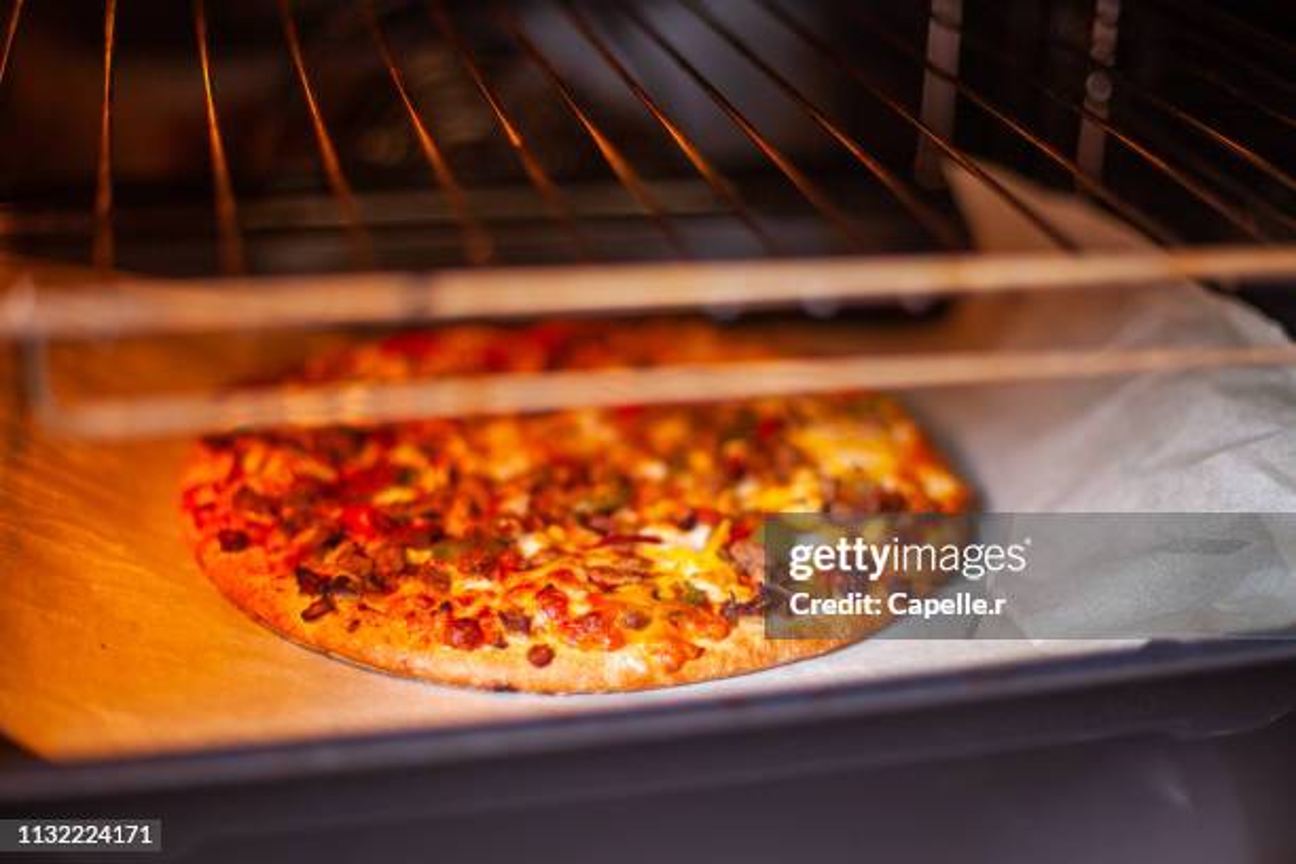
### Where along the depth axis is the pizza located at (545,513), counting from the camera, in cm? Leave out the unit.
73.8

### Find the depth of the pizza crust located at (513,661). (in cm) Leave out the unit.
65.4

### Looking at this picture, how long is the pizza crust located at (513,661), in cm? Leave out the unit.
24.9

